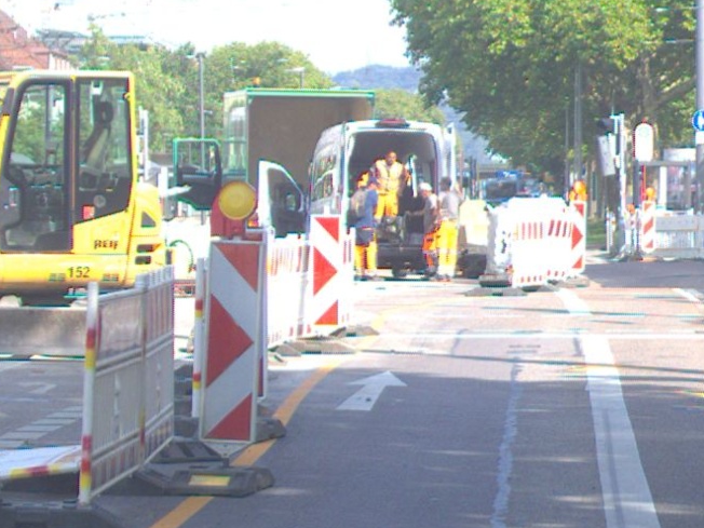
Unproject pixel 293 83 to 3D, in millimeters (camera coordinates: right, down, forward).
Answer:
(-1173, -3558, 73688)

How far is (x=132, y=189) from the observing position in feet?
109

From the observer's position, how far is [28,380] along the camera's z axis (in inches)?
1111

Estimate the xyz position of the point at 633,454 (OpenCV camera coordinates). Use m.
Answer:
(1.66, 1.11, 21.83)

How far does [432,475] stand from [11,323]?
1258 cm

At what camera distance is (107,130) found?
109 feet

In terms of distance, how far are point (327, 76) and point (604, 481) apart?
54.6 metres

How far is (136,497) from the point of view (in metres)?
18.3

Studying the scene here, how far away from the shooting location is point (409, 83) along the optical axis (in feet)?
242

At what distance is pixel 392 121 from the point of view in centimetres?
6432

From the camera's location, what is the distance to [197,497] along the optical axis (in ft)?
60.6

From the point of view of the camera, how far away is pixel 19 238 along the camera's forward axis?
32988mm

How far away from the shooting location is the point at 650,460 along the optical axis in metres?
21.3

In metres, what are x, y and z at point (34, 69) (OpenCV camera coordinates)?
(-2.88, -1.75, 33.79)
